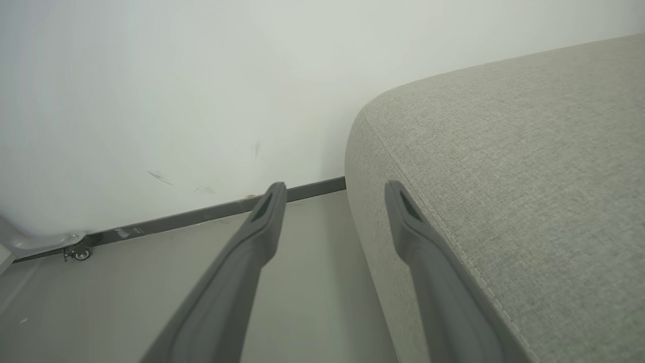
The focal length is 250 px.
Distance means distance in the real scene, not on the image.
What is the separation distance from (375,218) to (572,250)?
0.179 m

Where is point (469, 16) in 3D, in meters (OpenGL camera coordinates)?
(0.303, 0.385, -0.513)

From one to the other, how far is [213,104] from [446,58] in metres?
0.545

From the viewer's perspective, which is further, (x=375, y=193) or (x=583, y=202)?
(x=375, y=193)

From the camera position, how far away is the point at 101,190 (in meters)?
0.675

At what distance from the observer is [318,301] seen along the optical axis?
545mm

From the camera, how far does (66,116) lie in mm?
545

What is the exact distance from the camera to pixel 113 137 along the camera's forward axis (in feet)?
1.939

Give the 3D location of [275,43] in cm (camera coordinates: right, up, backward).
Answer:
(-10.1, 32.2, -51.1)

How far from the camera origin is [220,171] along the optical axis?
69.3 cm

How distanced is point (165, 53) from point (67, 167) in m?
0.419

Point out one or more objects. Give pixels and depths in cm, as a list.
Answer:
- white wall (176, 91): 54.5 cm
- small caster wheel (75, 252): 72.0 cm
- seat (528, 150): 20.1 cm

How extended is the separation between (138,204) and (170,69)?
0.415m

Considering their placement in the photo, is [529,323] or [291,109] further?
[291,109]

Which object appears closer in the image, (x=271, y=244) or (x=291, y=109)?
(x=271, y=244)

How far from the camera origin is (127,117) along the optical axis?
0.567 metres

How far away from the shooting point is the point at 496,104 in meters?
0.258

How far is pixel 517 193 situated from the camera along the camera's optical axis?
182 mm
